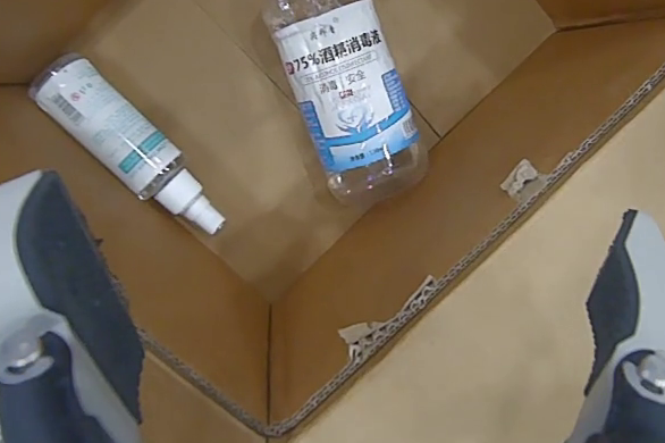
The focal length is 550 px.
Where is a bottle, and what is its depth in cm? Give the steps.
Pixel: (320, 15)
Endpoints: (285, 68), (382, 32)
Size in pixels = sqrt((382 - 285)^2 + (68 - 32)^2) = 103 px
True size: about 6.1 cm
Distance from the camera = focal length * true size / size in pixels = 550 * 6.1 / 103 = 32.6 cm
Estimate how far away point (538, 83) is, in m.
0.338
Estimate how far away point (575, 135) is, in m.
0.257
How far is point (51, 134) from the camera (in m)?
0.309
